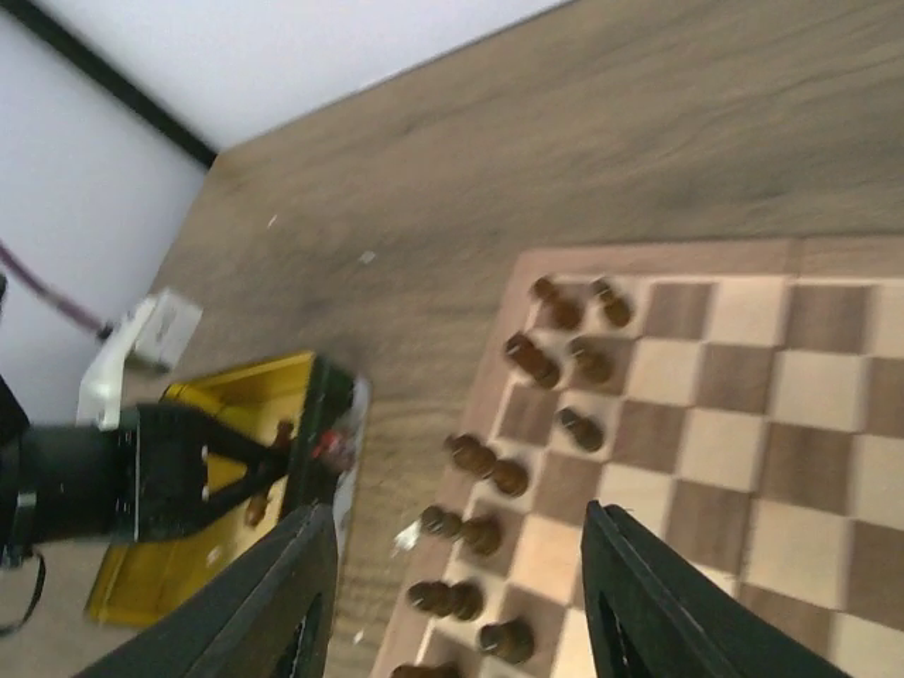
Do you know how far the fingertips are from the square checkered wooden board at pixel 749,408, in cm? Just the number.
=> 17.2
